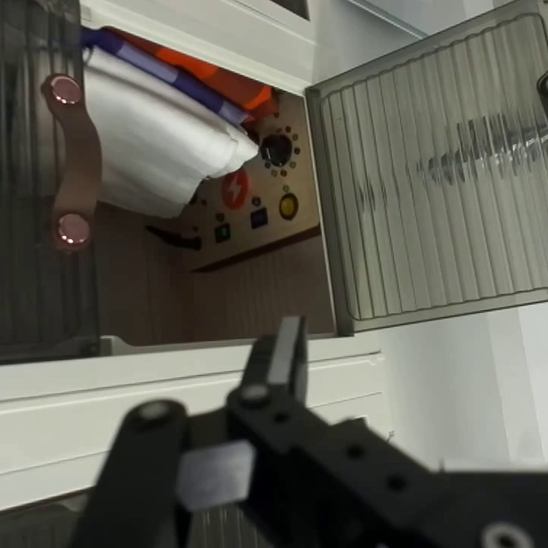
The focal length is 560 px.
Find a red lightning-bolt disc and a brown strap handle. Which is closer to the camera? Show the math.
Red lightning-bolt disc: at (235, 190), depth ≈ 51.5 cm
Brown strap handle: at (85, 163), depth ≈ 28.7 cm
Depths: 28.7 < 51.5
Answer: brown strap handle
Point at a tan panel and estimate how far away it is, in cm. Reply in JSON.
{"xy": [250, 239], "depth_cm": 51.0}
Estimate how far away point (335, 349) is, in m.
0.42
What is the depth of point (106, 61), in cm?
38.8
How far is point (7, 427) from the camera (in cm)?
24.6
